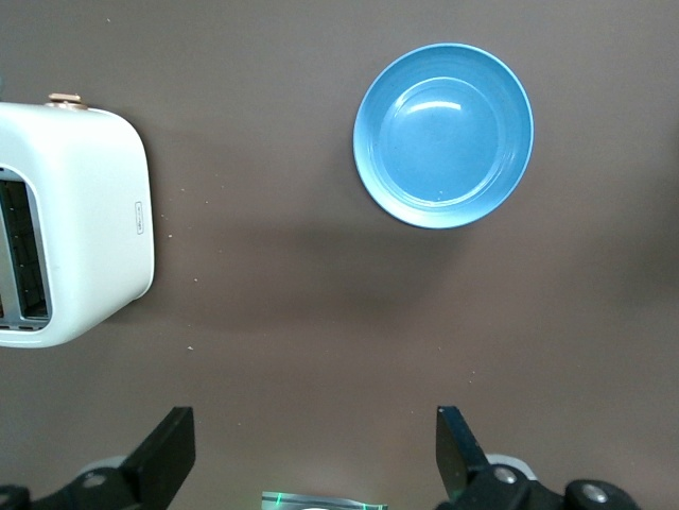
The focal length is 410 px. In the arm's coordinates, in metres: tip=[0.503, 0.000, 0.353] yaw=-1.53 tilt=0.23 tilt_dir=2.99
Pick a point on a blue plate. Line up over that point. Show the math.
Blue plate: at (444, 126)
Where the gripper would land: (347, 219)
Gap right in the picture ≈ 0.112 m
Gap up in the picture ≈ 0.108 m
Picture right, in the arm's axes = (cos(yaw), sin(yaw)) = (cos(-1.53), sin(-1.53)) = (0.041, -0.999)
Picture up, in the arm's axes = (-sin(yaw), cos(yaw)) = (0.999, 0.041)
Move = gap right × picture right + gap up × picture up = 0.112 × (0.041, -0.999) + 0.108 × (0.999, 0.041) = (0.112, -0.107) m
New position = tip + move = (0.503, 0.000) + (0.112, -0.107) = (0.615, -0.107) m
Length of the move = √(0.112² + (-0.107)²) = 0.155 m
Lined up already (within 0.02 m)? 0.155 ≥ 0.02, so no
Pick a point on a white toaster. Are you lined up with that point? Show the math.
White toaster: at (76, 228)
Where the gripper would land: (347, 219)
Gap right in the picture ≈ -0.240 m
Gap up in the picture ≈ 0.027 m (as if seen from straight overhead; perspective puts the point's pixel below the landing spot)
Picture right, in the arm's axes = (cos(yaw), sin(yaw)) = (cos(-1.53), sin(-1.53)) = (0.041, -0.999)
Picture up, in the arm's axes = (-sin(yaw), cos(yaw)) = (0.999, 0.041)
Move = gap right × picture right + gap up × picture up = -0.240 × (0.041, -0.999) + 0.027 × (0.999, 0.041) = (0.017, 0.241) m
New position = tip + move = (0.503, 0.000) + (0.017, 0.241) = (0.520, 0.241) m
Length of the move = √(0.017² + 0.241²) = 0.242 m
Lined up (within 0.02 m)? 0.242 ≥ 0.02, so no
